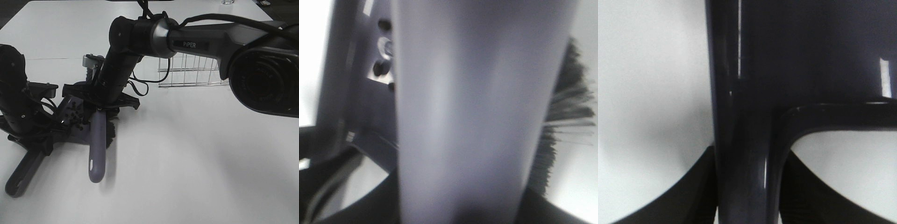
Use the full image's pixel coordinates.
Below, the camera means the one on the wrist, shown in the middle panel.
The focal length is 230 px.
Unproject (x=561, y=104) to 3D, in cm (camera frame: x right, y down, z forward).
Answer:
(6.0, 0.0, 12.5)

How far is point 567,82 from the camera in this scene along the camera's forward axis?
121mm

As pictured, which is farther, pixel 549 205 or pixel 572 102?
pixel 572 102

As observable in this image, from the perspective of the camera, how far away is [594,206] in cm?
13.2

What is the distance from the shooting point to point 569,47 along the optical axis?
0.117m

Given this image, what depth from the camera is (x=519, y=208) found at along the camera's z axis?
6.7cm

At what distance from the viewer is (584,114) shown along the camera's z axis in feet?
0.400

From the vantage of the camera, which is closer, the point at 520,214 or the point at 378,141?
the point at 520,214

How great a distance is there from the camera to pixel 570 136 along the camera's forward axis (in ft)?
0.420

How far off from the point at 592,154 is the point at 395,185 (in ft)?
0.345

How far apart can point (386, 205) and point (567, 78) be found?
0.104m

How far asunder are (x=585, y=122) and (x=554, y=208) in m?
0.072

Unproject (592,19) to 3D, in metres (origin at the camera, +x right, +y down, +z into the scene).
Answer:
(0.067, -0.040, 0.110)

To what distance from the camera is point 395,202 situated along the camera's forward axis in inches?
2.79

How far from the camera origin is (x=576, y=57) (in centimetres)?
11.7

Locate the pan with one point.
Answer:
(350,93)

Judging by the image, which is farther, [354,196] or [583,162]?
[354,196]
